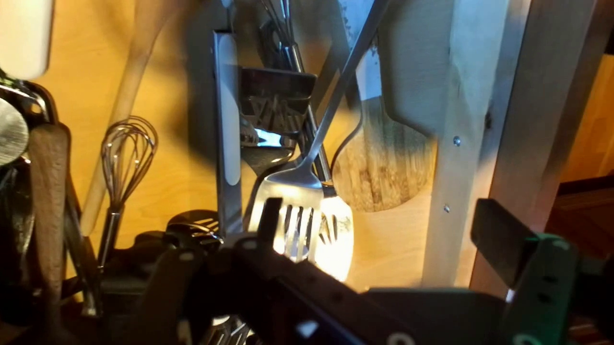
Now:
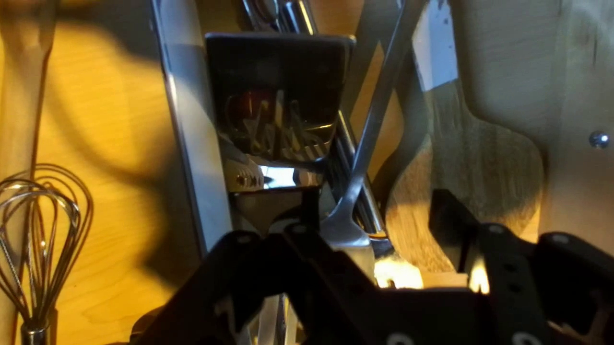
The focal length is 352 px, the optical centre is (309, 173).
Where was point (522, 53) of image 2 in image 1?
[423, 84]
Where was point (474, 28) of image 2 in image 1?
[395, 66]
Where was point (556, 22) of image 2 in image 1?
[445, 68]
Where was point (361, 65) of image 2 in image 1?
[326, 80]
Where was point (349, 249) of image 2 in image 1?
[307, 189]
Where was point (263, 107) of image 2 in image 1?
[266, 101]
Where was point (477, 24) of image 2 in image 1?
[396, 64]
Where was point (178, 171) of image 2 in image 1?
[210, 129]
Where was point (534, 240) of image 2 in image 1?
[426, 200]
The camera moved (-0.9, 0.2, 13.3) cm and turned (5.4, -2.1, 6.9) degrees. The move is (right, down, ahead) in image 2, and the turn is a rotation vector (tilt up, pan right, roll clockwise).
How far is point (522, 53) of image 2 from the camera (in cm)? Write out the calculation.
In image 1: (423, 84)
Lens distortion: small
Corrected for the turn = (423, 84) rotated by (-5.4, 2.1, -6.9) degrees = (425, 104)
Disparity in x = 425 - 522 = -97 px
Pixels from centre = 425 - 309 = 116 px
Depth = (focal length * move right - pixels from centre * move ahead) / disparity = (352 * (-0.9) - 116 * 13.3) / (-97) = (-316.8 - 1542.8) / (-97) = -1859.6 / (-97) = 19.2 cm
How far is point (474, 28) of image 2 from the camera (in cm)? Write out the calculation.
In image 1: (395, 66)
Lens distortion: small
Corrected for the turn = (395, 66) rotated by (-5.4, 2.1, -6.9) degrees = (395, 90)
Disparity in x = 395 - 474 = -79 px
Pixels from centre = 395 - 309 = 86 px
Depth = (focal length * move right - pixels from centre * move ahead) / disparity = (352 * (-0.9) - 86 * 13.3) / (-79) = (-316.8 - 1143.8) / (-79) = -1460.6 / (-79) = 18.5 cm
